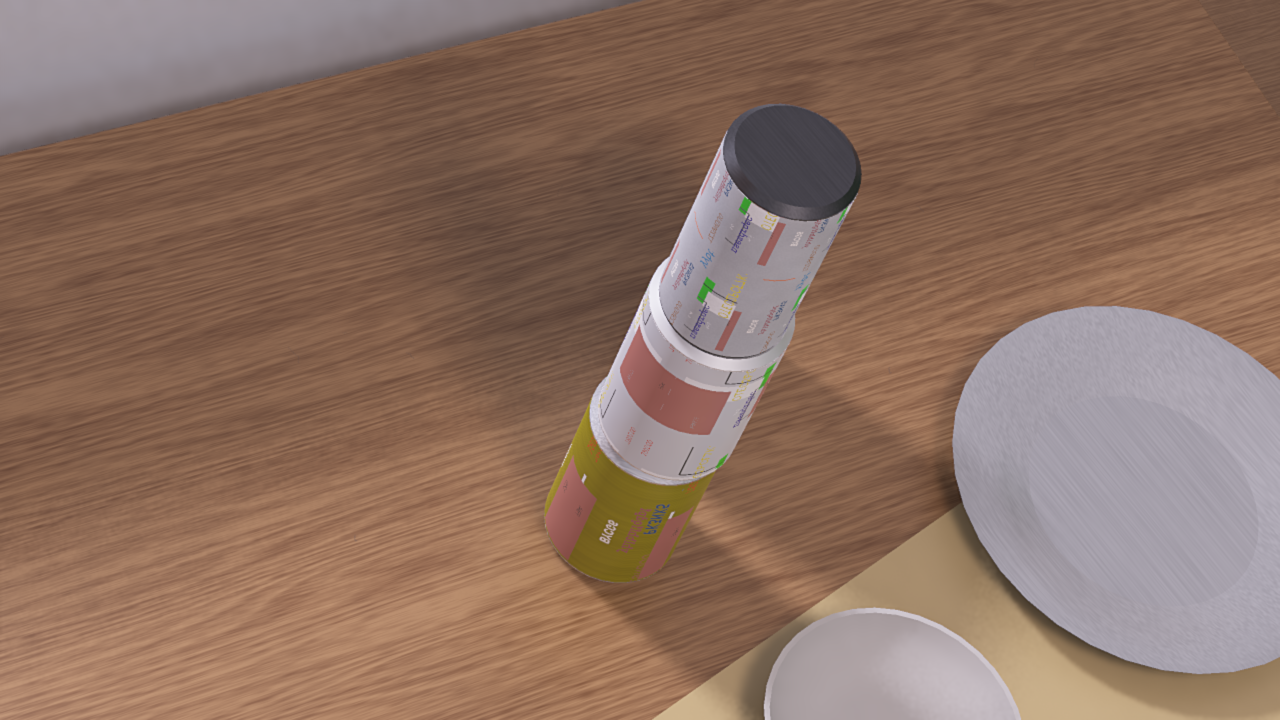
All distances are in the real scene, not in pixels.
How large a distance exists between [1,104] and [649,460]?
0.45 meters

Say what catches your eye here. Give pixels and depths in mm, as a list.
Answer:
- can (759,230): 1486 mm

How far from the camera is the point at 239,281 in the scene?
1.79 meters

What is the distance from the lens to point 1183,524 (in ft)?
6.10

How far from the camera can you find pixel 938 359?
74.32 inches

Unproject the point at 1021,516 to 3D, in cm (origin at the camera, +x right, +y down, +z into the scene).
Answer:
(21.3, 8.7, 182.8)

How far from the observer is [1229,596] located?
1837 mm

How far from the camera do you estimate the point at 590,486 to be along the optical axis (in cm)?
168.7

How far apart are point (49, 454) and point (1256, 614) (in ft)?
2.20

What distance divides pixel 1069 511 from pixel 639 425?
1.080 feet

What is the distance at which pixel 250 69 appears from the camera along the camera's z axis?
1.92 meters

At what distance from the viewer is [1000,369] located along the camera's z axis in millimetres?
1869

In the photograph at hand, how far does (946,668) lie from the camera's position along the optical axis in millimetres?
1748

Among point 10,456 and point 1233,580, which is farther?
point 1233,580

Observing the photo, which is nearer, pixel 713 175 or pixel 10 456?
pixel 713 175

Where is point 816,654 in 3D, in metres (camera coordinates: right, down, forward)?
(0.093, 0.156, 1.732)

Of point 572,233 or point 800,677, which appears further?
point 572,233

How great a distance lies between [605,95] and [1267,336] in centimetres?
42.3
